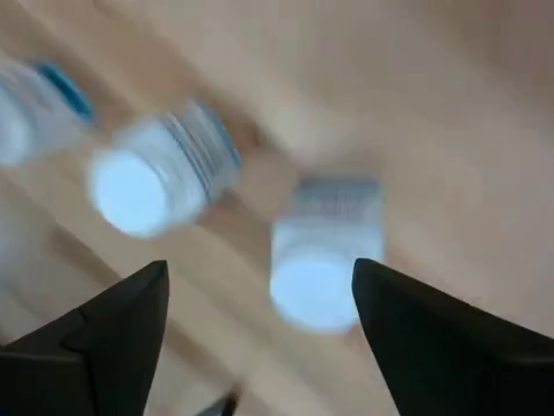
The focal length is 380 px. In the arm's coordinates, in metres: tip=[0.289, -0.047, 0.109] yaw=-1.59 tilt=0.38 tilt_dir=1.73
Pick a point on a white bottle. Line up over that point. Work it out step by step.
White bottle: at (329, 230)
Spot straight below the gripper: (323, 165)
Offset right in the picture ~ 0.012 m
Offset up in the picture ~ -0.009 m
Picture right, in the arm's axes = (cos(yaw), sin(yaw)) = (cos(-1.59), sin(-1.59)) = (-0.019, -1.000)
Picture up, in the arm's axes = (-sin(yaw), cos(yaw)) = (1.000, -0.019)
Move = offset right * picture right + offset up * picture up = 0.012 * (-0.019, -1.000) + (-0.009) * (1.000, -0.019) = (-0.009, -0.012) m
New position = tip + move = (0.289, -0.047) + (-0.009, -0.012) = (0.280, -0.059) m
Distance to move = sqrt((-0.009)**2 + (-0.012)**2) = 0.015 m
Lined up already (within 0.02 m)? 0.015 < 0.02, so yes
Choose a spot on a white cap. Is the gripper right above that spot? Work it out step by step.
White cap: at (311, 276)
Spot straight below the gripper: (323, 165)
Offset right in the picture ~ 0.009 m (measured in the arm's xy plane; from this camera angle, the point appears left of the landing spot)
Offset up in the picture ~ -0.022 m
Picture right, in the arm's axes = (cos(yaw), sin(yaw)) = (cos(-1.59), sin(-1.59)) = (-0.019, -1.000)
Picture up, in the arm's axes = (-sin(yaw), cos(yaw)) = (1.000, -0.019)
Move = offset right * picture right + offset up * picture up = 0.009 * (-0.019, -1.000) + (-0.022) * (1.000, -0.019) = (-0.022, -0.009) m
New position = tip + move = (0.289, -0.047) + (-0.022, -0.009) = (0.267, -0.056) m
Distance to move = sqrt((-0.022)**2 + (-0.009)**2) = 0.024 m
Lined up (within 0.02 m)? 0.024 >= 0.02, so no
